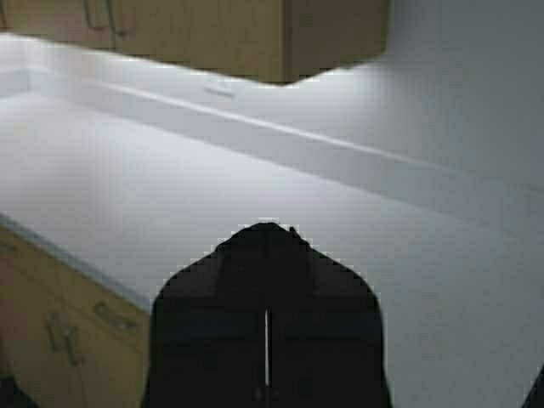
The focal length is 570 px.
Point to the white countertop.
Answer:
[127,195]

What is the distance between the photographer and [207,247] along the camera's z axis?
1.075 meters
